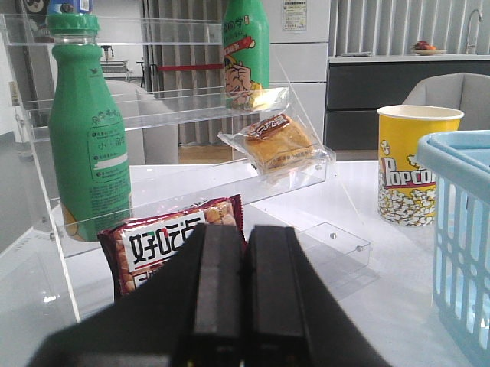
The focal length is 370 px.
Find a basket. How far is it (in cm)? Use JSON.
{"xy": [456, 156], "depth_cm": 31.3}
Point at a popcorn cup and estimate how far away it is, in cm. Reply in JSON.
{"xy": [407, 183], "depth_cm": 57.6}
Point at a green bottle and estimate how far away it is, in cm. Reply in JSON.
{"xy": [87, 137], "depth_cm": 33.1}
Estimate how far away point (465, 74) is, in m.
1.611
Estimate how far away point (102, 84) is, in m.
0.343
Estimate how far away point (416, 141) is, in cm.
54.8
